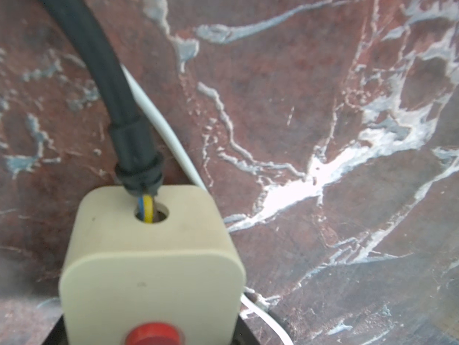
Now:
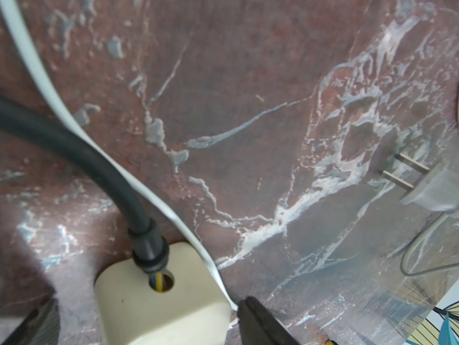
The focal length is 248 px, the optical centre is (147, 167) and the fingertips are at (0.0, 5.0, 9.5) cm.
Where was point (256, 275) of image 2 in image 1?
[280, 250]
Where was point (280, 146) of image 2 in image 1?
[319, 66]
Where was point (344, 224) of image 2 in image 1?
[397, 205]
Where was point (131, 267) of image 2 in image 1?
[120, 192]
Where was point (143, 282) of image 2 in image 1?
[128, 209]
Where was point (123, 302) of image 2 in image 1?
[93, 220]
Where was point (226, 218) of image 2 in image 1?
[245, 158]
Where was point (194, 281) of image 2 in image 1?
[194, 223]
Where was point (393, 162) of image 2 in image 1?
out of view
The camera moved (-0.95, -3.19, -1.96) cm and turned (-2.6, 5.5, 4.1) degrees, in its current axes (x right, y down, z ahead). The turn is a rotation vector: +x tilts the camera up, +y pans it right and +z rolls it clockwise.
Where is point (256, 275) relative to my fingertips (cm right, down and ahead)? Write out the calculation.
In image 1: (280, 250)
Lens distortion: small
Without the rotation = (280, 250) rotated by (2.6, -5.5, -4.1) degrees = (254, 226)
Shift in y = 226 - 275 = -49 px
Pixels from centre = 226 - 167 = 59 px
Depth = (focal length * move down - pixels from centre * move ahead) / shift = (248 * (-3.19) - 59 * (-1.96)) / (-49) = (-791.12 - (-115.64)) / (-49) = -675.48 / (-49) = 13.8 cm
Right of the camera ≈ 6.0 cm
Down from the camera ≈ 5.6 cm
From the fingertips = (right, down, depth) - fingertips = (6.0, 5.6, 13.8) - (0.0, 5.0, 9.5) = (6.0, 0.6, 4.3) cm
Between the fingers? no
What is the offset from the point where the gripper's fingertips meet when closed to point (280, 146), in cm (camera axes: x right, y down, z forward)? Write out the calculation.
In image 1: (319, 66)
Lens distortion: small
Without the rotation = (319, 66) rotated by (2.6, -5.5, -4.1) degrees = (281, 48)
Shift in y = 48 - 146 = -98 px
Pixels from centre = 48 - 167 = -119 px
Depth = (focal length * move down - pixels from centre * move ahead) / shift = (248 * (-3.19) - (-119) * (-1.96)) / (-98) = (-791.12 - 233.24) / (-98) = -1024.36 / (-98) = 10.5 cm
Right of the camera = (x - centre x) * depth / focal length = (280 - 147) * 10.5 / 248 = 5.6 cm
Down from the camera = (y - centre y) * depth / focal length = (146 - 167) * 10.5 / 248 = -0.9 cm
From the fingertips = (right, down, depth) - fingertips = (5.6, -0.9, 10.5) - (0.0, 5.0, 9.5) = (5.6, -5.9, 1.0) cm
Between the fingers? no
